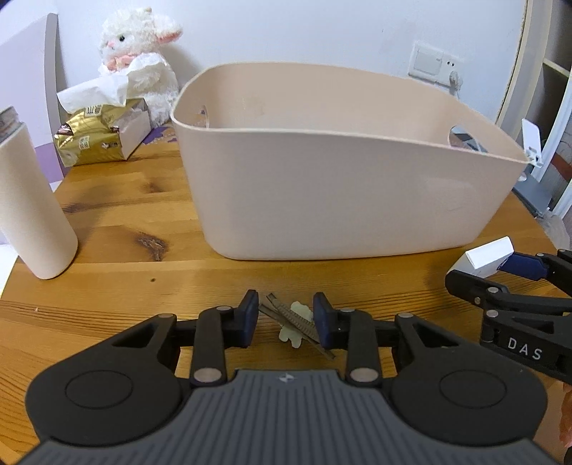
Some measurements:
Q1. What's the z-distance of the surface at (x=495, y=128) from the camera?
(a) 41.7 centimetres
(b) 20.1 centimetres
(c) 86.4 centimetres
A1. (b)

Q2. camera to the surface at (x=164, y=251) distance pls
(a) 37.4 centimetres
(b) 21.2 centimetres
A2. (b)

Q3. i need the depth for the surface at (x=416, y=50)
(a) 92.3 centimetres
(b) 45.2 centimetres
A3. (b)

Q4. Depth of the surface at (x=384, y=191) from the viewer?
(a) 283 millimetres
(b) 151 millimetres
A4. (b)

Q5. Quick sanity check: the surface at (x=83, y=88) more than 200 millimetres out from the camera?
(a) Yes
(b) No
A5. (a)

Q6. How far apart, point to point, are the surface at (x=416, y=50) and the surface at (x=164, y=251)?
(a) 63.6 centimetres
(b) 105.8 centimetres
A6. (a)

